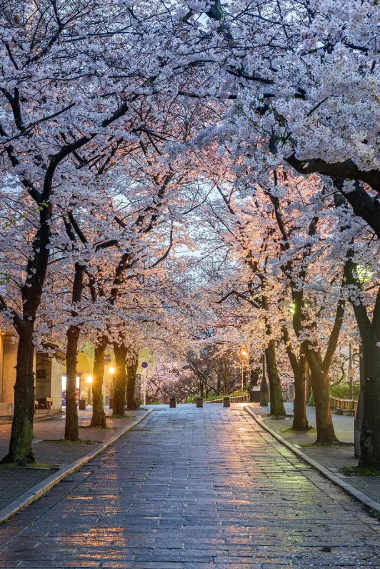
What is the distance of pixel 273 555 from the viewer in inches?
299

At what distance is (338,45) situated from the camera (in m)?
6.88

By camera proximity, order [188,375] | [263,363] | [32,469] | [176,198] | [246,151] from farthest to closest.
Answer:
1. [188,375]
2. [263,363]
3. [176,198]
4. [32,469]
5. [246,151]

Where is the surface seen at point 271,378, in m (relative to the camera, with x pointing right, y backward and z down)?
(3.99, -32.84, 4.61)

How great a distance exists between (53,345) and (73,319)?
17.7 m

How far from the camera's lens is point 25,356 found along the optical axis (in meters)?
15.1

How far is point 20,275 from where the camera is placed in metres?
24.8

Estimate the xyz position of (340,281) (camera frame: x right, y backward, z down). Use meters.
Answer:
(4.73, -21.02, -0.08)

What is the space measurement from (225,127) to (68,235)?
12.2m

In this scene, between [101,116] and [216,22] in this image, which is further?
[101,116]

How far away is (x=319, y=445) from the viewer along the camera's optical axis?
19484 millimetres

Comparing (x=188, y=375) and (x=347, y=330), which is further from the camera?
(x=188, y=375)

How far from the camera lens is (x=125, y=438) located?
23016 millimetres

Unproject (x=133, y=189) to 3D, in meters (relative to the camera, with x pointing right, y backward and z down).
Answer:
(-1.97, -23.38, -3.30)

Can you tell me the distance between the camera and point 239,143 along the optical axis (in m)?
9.21

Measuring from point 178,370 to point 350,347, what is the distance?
3524cm

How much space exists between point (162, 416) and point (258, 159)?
28.8 metres

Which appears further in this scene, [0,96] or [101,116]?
[0,96]

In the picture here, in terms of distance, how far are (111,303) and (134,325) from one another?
6.48ft

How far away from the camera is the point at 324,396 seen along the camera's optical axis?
20375mm

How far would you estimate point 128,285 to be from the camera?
27.4 m

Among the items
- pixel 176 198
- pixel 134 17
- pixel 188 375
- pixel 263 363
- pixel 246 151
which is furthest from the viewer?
pixel 188 375

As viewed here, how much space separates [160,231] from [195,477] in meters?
15.4
